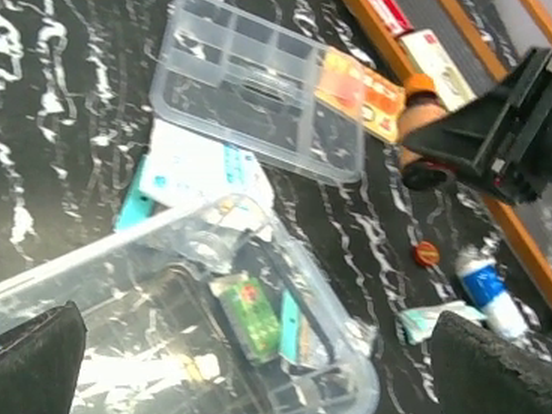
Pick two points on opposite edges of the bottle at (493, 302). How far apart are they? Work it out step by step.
True span ≈ 9.9 cm
Edges: (466, 250), (512, 337)
Span in pixels = √((512 - 466)² + (337 - 250)²) = 98 px
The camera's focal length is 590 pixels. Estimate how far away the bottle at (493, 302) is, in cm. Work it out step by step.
Distance from the camera = focal length · true span / span in pixels = 590 · 9.9 / 98 = 59.6 cm
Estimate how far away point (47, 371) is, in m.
0.12
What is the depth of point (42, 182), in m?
0.44
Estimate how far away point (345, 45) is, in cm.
67.1
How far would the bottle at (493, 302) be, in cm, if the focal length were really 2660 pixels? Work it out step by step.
Distance from the camera = focal length · true span / span in pixels = 2660 · 9.9 / 98 = 268.7 cm
